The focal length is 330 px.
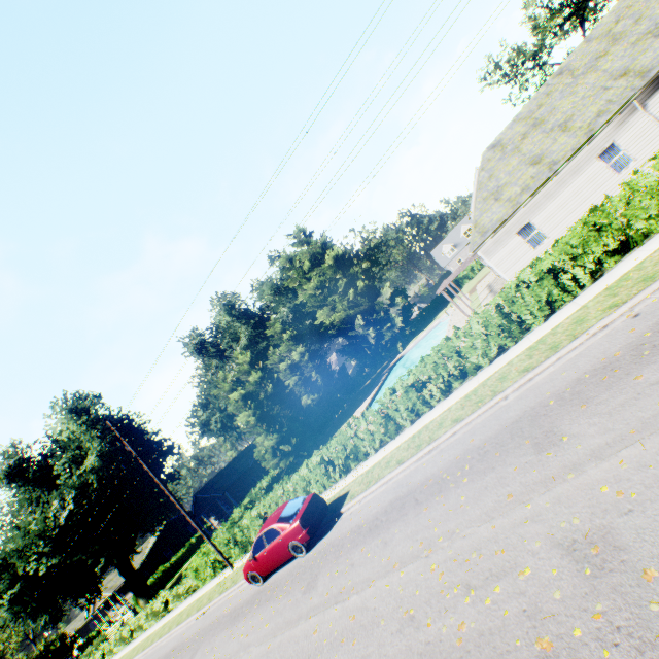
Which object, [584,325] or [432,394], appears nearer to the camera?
[584,325]

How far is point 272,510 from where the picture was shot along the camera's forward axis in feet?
60.7

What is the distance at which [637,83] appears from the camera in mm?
16125

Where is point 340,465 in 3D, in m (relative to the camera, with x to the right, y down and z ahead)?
(0.53, 6.69, 16.16)

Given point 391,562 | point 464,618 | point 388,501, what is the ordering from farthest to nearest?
point 388,501 → point 391,562 → point 464,618

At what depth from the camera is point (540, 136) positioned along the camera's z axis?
1972 cm

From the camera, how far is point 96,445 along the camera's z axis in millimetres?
32500

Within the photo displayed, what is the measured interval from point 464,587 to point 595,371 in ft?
17.1

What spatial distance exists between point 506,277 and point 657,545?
18595 millimetres

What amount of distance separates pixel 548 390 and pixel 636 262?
526cm

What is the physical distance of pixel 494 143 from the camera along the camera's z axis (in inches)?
895

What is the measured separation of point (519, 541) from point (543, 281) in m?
9.12

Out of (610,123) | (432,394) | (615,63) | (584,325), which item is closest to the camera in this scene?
(584,325)

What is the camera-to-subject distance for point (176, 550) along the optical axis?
5209 cm

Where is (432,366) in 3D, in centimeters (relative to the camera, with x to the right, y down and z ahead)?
(426, 151, 1357)

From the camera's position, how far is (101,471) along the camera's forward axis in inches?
1226

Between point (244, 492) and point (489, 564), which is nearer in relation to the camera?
point (489, 564)

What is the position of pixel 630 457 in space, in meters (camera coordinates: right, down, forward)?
(4.42, 1.88, 4.83)

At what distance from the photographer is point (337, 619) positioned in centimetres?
740

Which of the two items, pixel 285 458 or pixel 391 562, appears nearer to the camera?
pixel 391 562

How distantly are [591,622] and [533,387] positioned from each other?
599 centimetres

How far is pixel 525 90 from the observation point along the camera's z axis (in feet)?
161

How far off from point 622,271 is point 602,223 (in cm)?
171
